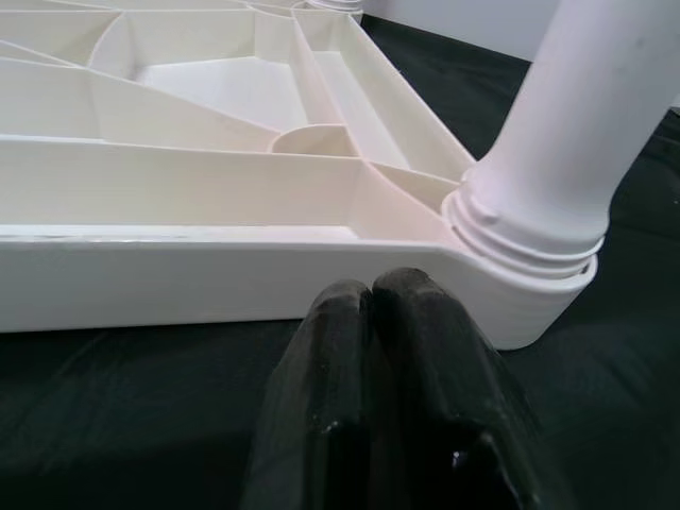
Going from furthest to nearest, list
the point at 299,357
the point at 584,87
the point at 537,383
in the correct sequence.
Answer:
the point at 537,383 → the point at 584,87 → the point at 299,357

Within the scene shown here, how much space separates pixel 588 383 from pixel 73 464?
0.15 meters

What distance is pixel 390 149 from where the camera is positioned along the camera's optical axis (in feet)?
0.74

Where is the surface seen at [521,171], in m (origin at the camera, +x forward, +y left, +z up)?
(0.115, -0.048, 0.021)

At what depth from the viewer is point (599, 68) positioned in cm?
9.5

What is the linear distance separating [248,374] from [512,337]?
0.279ft

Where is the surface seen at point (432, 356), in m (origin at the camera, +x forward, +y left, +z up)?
(0.063, -0.013, -0.016)

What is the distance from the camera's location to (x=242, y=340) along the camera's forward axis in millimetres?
127

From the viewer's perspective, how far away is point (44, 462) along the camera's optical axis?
3.88 inches

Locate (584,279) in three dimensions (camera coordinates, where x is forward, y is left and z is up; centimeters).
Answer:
(12.8, -7.3, -0.9)

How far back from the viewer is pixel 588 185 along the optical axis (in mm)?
111

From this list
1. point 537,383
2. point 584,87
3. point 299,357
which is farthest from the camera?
point 537,383

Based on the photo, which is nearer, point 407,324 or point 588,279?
point 407,324

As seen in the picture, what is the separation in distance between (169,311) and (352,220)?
0.243 ft

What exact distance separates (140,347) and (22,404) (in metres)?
0.03

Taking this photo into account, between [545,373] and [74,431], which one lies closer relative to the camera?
[74,431]

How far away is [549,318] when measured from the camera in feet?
0.45

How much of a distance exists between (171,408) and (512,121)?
0.12 metres

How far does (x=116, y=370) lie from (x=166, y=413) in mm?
20

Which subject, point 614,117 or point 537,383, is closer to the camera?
point 614,117

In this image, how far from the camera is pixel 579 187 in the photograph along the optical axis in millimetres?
111

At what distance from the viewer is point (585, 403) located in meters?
0.14

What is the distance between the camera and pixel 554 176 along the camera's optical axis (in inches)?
4.37
